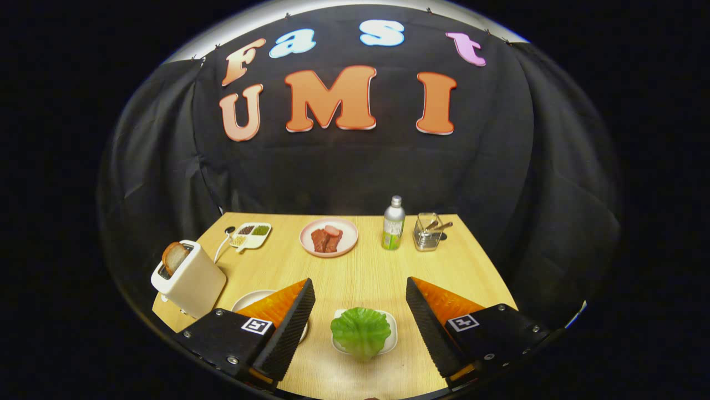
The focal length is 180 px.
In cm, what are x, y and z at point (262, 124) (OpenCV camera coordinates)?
(-45.9, -44.5, 68.3)

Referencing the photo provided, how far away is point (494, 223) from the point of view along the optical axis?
77.0cm

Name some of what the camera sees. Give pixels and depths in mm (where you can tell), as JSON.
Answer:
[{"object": "small white tray", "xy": [391, 340], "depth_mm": 285}, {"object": "toaster", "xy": [189, 278]}, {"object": "meat plate", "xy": [328, 237], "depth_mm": 627}]

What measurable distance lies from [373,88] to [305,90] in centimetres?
27.8

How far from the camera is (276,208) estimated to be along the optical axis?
948 mm

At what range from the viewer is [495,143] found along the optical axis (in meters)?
0.604

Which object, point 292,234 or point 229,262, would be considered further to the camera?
point 292,234

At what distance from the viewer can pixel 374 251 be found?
24.07 inches

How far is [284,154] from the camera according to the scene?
768 mm

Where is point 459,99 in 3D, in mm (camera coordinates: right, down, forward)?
(412, -518, 545)

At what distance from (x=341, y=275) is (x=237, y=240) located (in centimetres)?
44.3

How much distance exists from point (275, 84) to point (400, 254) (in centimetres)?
96.5

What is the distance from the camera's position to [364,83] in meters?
0.549

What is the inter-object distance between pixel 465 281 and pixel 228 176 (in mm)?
1302

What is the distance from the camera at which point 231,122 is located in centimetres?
66.7

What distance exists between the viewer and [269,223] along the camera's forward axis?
2.488ft

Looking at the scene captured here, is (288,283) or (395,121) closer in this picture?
(288,283)

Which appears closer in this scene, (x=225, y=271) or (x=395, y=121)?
(x=225, y=271)
